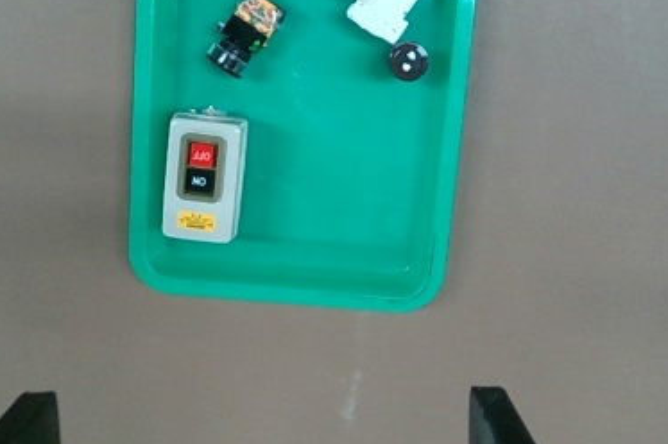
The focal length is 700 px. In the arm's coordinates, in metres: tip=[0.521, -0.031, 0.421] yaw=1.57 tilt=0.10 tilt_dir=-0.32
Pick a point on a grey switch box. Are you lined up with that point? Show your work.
Grey switch box: pixel (203, 176)
Where the gripper would land: (315, 120)
Gap right in the image ≈ -0.087 m
Gap up in the image ≈ -0.033 m
Image right, in the arm's axes = (cos(yaw), sin(yaw)) = (cos(1.57), sin(1.57)) = (0.001, 1.000)
Image up, in the arm's axes = (-sin(yaw), cos(yaw)) = (-1.000, 0.001)
Move = gap right * image right + gap up * image up = -0.087 * (0.001, 1.000) + (-0.033) * (-1.000, 0.001) = (0.033, -0.087) m
Target = tip + move = (0.521, -0.031) + (0.033, -0.087) = (0.554, -0.118) m
Distance to move = sqrt(0.033^2 + (-0.087)^2) = 0.093 m
Lined up (within 0.02 m)? 0.093 >= 0.02, so no
